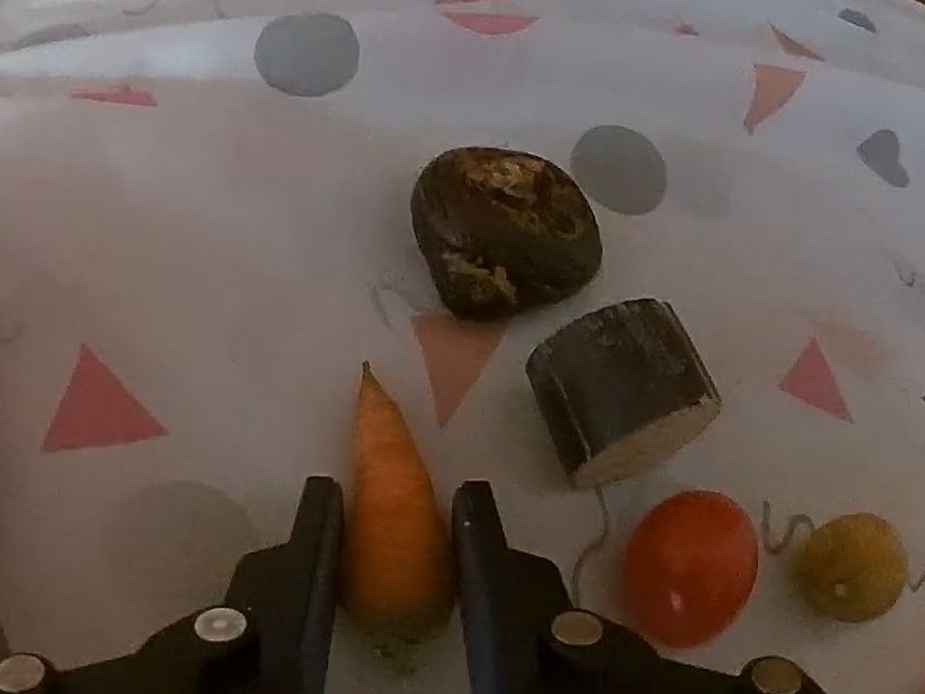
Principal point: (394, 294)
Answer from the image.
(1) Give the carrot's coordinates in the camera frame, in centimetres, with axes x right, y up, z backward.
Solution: [0.0, -3.3, -10.8]
